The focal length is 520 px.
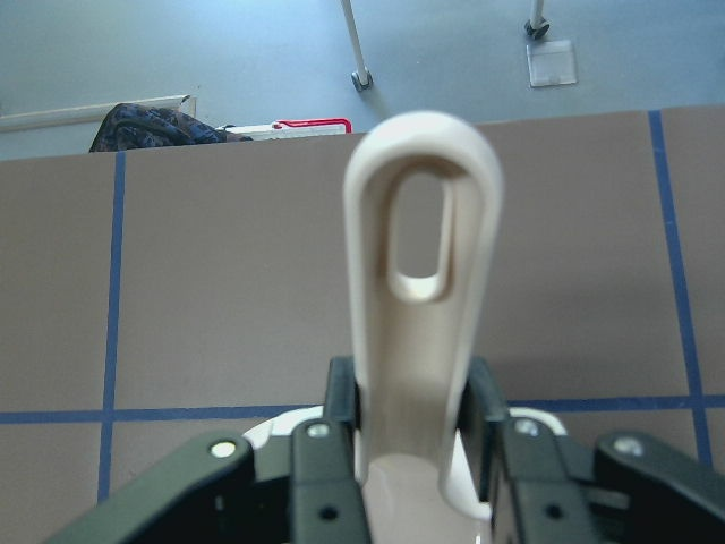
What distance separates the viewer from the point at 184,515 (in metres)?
0.088

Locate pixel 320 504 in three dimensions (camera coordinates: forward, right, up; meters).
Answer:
(0.083, -0.007, -0.037)

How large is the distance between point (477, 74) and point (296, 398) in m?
0.894

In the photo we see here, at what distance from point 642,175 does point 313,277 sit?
28.7 cm

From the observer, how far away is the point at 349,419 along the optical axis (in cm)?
11.8

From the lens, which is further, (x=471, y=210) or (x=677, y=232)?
(x=677, y=232)

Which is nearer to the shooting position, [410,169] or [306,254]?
[410,169]

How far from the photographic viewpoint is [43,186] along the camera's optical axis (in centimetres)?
49.2

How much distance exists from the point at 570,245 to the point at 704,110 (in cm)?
16.7

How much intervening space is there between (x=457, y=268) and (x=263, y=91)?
111.9 cm

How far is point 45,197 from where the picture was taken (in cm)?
48.9

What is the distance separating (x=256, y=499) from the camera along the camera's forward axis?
4.02 inches

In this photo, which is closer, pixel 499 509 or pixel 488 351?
pixel 499 509

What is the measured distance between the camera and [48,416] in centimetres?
43.7

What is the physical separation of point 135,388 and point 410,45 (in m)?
0.948

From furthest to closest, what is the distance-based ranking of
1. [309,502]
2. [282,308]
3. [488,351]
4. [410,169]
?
[282,308] → [488,351] → [410,169] → [309,502]

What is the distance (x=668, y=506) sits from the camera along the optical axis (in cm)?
9.3

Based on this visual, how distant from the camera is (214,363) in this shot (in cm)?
43.3

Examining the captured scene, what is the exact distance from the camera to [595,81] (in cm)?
106.1

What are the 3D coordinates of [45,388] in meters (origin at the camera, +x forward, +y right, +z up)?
(0.443, -0.273, -0.100)

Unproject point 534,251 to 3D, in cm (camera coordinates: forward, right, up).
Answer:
(42.8, 13.6, 1.6)

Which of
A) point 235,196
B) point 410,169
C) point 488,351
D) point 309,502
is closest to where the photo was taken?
point 309,502

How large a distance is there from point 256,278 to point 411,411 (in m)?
0.318
